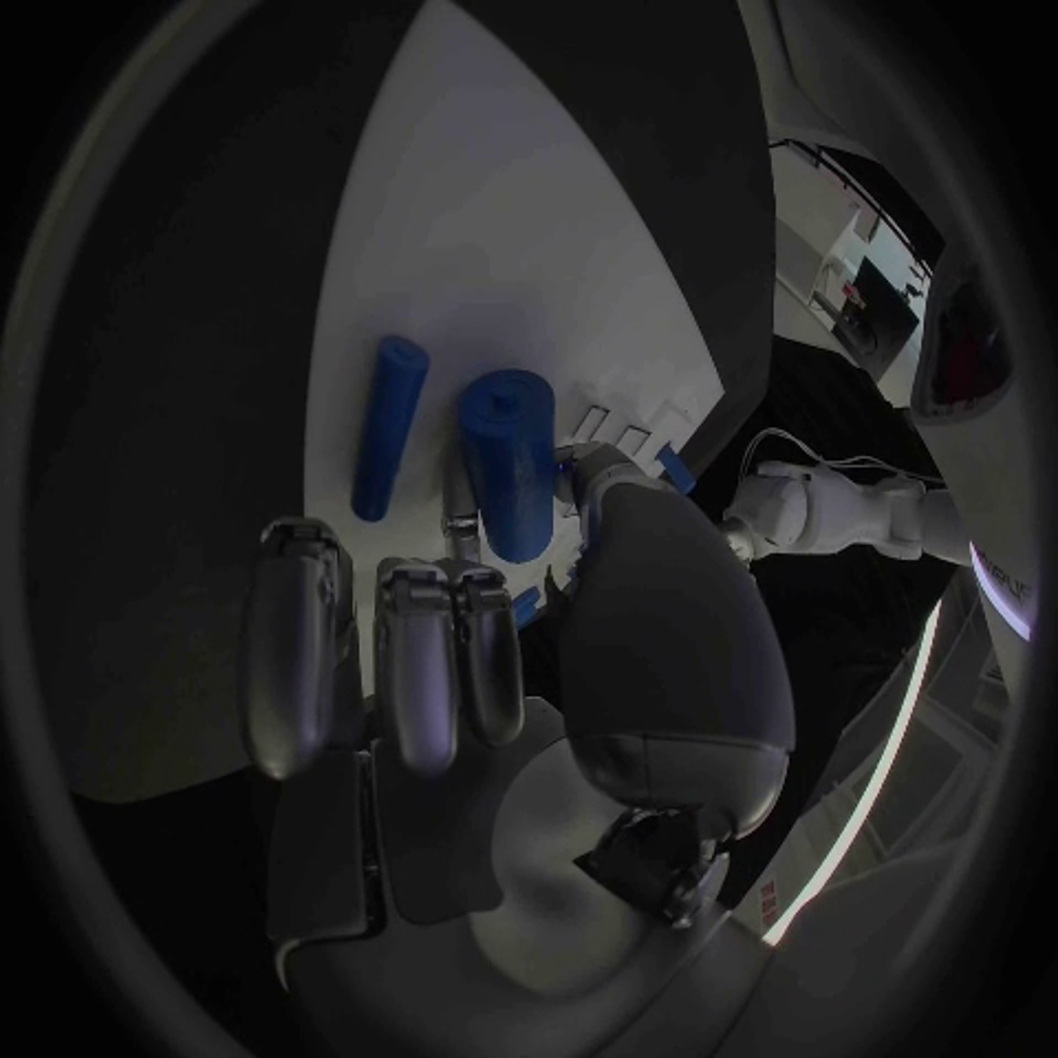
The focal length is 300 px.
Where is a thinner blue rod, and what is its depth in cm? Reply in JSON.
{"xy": [389, 428], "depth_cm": 7.9}
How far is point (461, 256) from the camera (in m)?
0.066
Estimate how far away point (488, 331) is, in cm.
8.7
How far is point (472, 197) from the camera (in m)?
0.056
